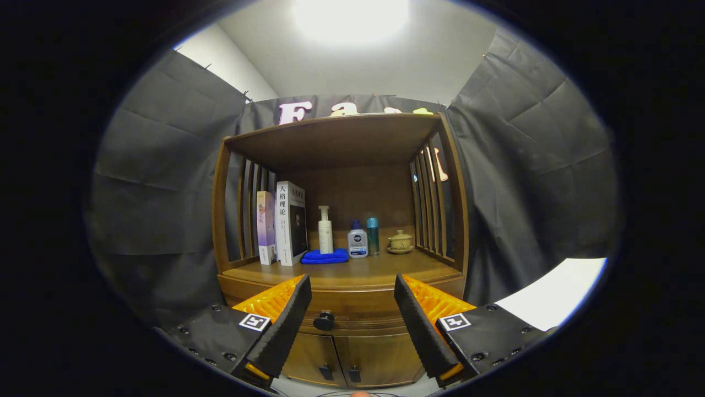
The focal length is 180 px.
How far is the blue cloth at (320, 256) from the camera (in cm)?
51.3
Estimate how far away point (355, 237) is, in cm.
53.7
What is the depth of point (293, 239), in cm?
47.4
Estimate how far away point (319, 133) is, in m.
0.408
